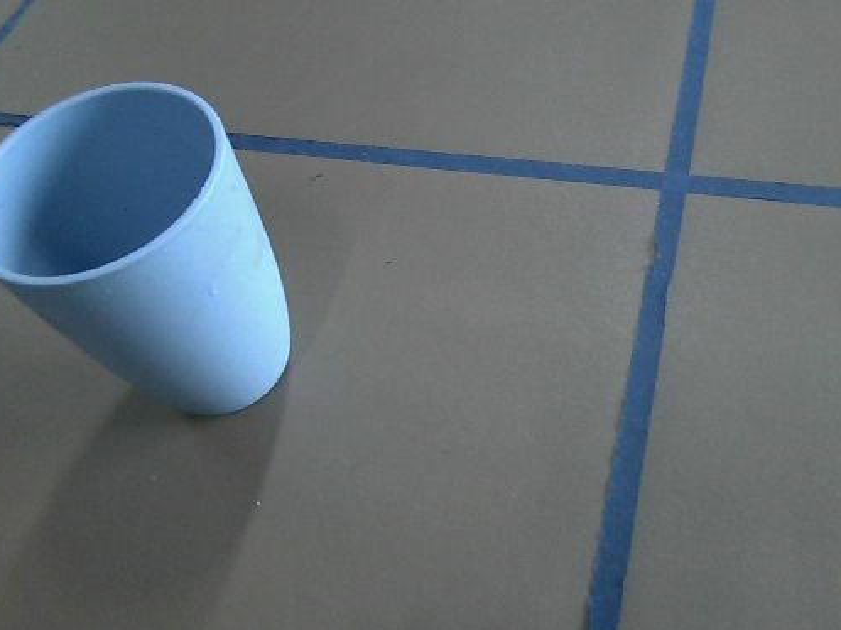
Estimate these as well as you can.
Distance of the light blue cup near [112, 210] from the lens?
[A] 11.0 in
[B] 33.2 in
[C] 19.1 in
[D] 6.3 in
[A] 11.0 in

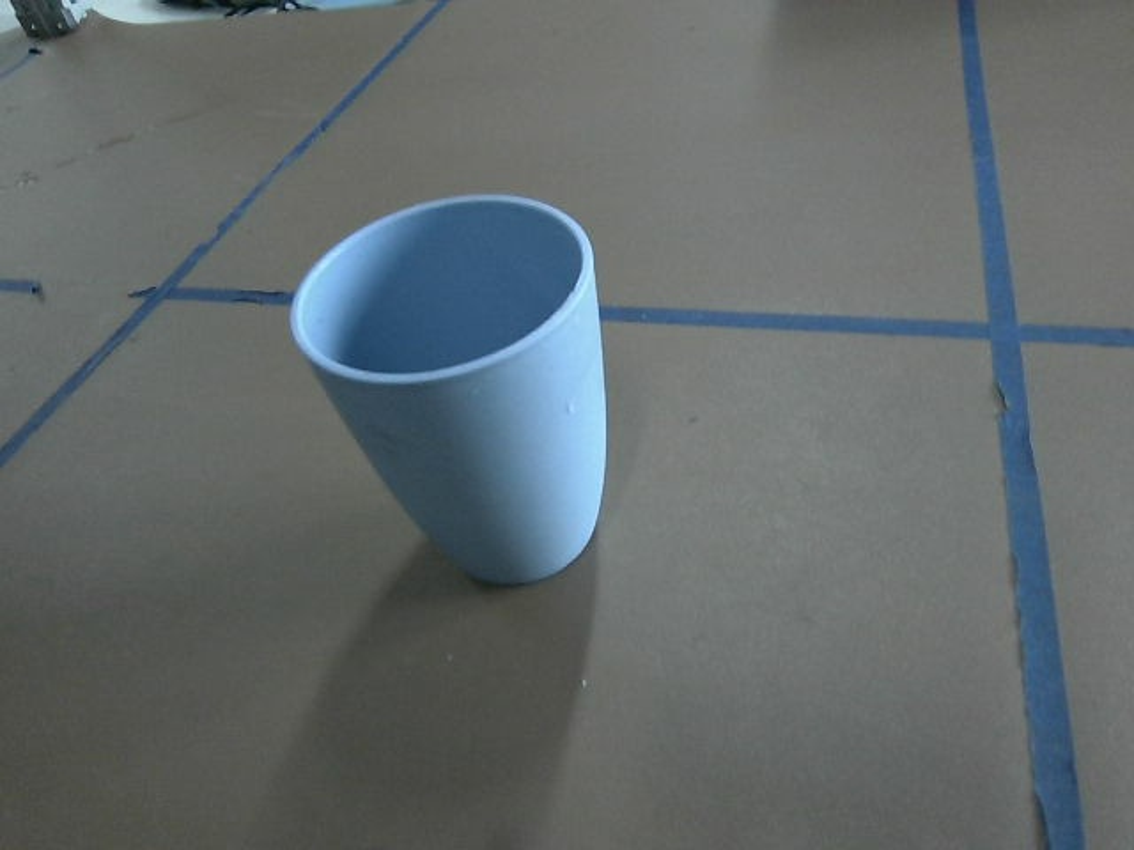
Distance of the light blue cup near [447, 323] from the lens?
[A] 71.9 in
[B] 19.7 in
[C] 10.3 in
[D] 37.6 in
[C] 10.3 in

